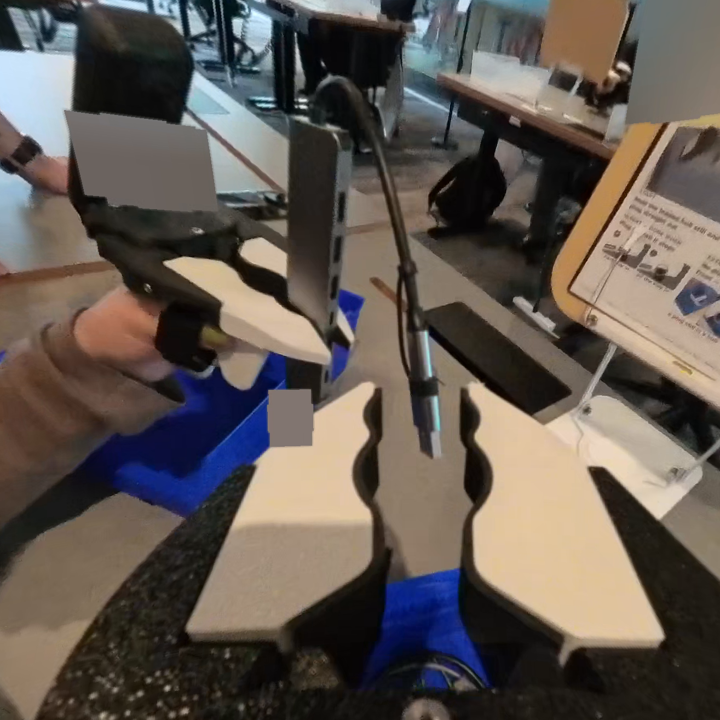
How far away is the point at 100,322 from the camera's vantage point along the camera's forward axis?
11.07 inches

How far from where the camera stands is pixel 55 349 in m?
0.293

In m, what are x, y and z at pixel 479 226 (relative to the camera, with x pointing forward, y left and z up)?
(2.832, -0.784, 0.795)

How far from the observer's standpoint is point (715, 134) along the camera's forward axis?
0.367m

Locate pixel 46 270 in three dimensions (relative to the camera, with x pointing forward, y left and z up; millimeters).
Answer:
(692, 413, 108)

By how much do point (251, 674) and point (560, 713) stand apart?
0.128 feet

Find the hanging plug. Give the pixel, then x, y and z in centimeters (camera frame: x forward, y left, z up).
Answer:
(424, 407), at (18.3, -2.9, -2.2)

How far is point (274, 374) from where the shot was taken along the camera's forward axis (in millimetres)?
566

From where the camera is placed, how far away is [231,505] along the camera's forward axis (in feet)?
0.278

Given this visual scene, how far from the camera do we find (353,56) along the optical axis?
124.97 inches

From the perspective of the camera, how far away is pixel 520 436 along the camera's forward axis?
0.319 ft

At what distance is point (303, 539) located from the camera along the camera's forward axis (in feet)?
0.247

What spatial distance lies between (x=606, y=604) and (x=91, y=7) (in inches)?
11.10

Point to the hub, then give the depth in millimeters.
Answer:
[313, 237], 216 millimeters

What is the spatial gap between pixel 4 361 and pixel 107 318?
0.095 meters
